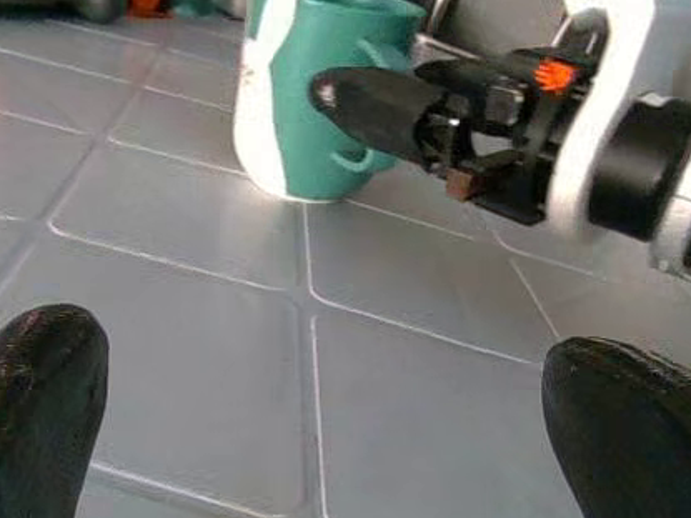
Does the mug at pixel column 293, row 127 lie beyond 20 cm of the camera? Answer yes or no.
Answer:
yes
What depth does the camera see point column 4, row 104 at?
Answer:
35.5 cm
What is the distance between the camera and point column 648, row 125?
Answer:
22.5 cm
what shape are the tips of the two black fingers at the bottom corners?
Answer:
they're rounded at the tips.
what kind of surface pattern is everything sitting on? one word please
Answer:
tiles
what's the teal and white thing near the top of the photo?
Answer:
it's a mug with a handle on its side.
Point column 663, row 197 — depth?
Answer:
22.3 cm
